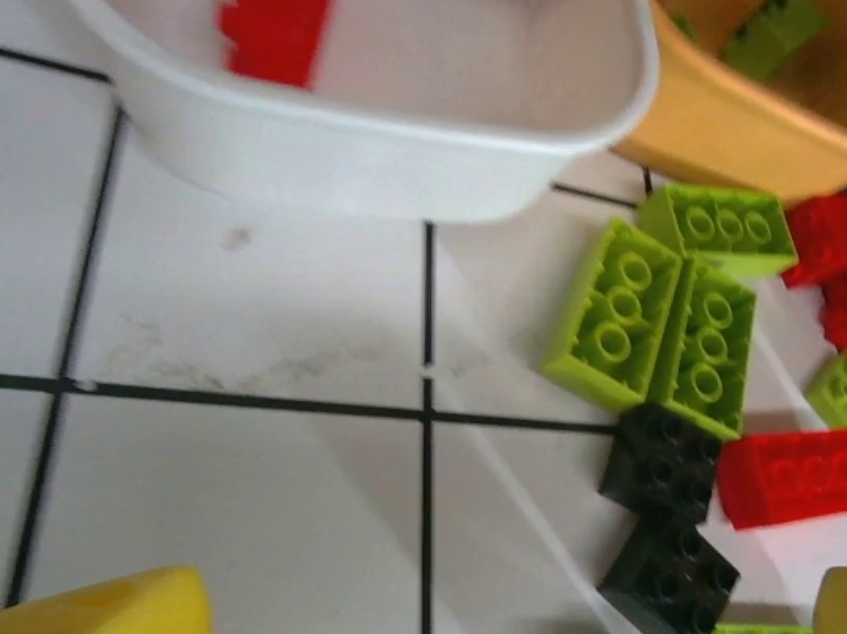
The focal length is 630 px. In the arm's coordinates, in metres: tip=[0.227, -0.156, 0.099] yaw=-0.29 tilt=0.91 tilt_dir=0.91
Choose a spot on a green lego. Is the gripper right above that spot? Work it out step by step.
Green lego: pixel (844, 397)
Where the gripper would land: (365, 601)
Gap right in the image ≈ 0.190 m
Gap up in the image ≈ 0.081 m
Image right, in the arm's axes = (cos(yaw), sin(yaw)) = (cos(-0.29), sin(-0.29)) = (0.958, -0.286)
Image up, in the arm's axes = (-sin(yaw), cos(yaw)) = (0.286, 0.958)
Move = gap right * image right + gap up * image up = 0.190 * (0.958, -0.286) + 0.081 * (0.286, 0.958) = (0.205, 0.023) m
Goal = tip + move = (0.227, -0.156) + (0.205, 0.023) = (0.432, -0.133) m
Length of the move = sqrt(0.205^2 + 0.023^2) = 0.206 m
Lined up (within 0.02 m)? 0.206 >= 0.02, so no
